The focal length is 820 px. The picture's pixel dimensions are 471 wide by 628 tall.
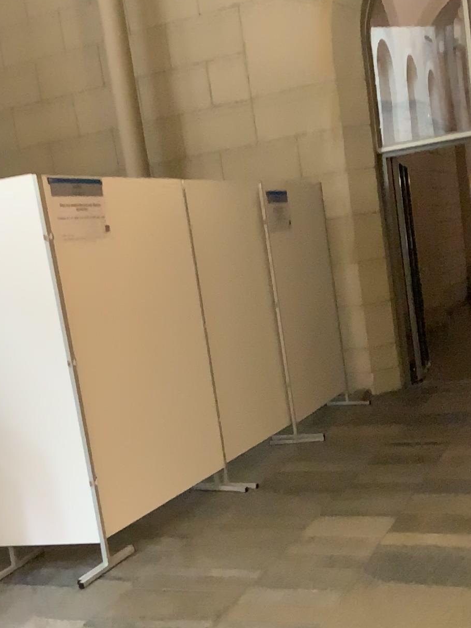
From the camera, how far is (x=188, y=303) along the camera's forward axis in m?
4.91

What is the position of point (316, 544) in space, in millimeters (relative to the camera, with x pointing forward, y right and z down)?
(3923, 395, 1122)

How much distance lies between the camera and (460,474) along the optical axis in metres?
4.58

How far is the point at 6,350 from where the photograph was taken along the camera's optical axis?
411 centimetres

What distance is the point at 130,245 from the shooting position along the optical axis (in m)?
4.52

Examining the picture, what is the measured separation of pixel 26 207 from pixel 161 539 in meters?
1.83

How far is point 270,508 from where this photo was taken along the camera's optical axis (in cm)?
454

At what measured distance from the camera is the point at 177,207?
4.87 metres

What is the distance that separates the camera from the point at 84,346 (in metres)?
4.12

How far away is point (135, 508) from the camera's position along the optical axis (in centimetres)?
434

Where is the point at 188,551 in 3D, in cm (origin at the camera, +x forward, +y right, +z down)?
(410, -24, 120)

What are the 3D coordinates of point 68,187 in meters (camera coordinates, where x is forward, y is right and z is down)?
(4.18, -0.82, -0.62)

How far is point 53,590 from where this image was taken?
386 cm
